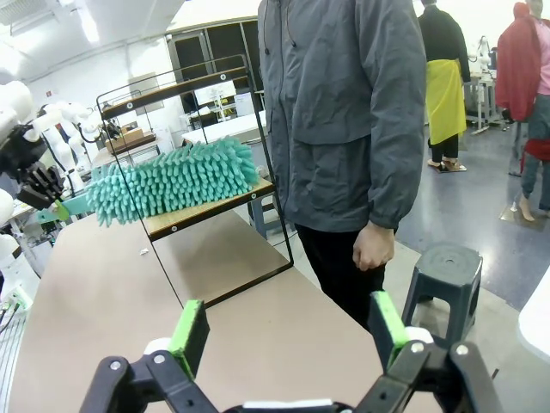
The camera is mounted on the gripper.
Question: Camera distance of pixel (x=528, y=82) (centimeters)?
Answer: around 126.6 centimeters

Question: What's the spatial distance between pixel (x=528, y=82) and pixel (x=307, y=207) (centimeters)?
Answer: around 172.1 centimeters

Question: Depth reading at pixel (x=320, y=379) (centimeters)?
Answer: around 33.5 centimeters

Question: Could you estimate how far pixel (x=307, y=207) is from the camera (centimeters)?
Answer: around 69.1 centimeters

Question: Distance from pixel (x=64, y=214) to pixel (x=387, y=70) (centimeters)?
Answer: around 60.0 centimeters

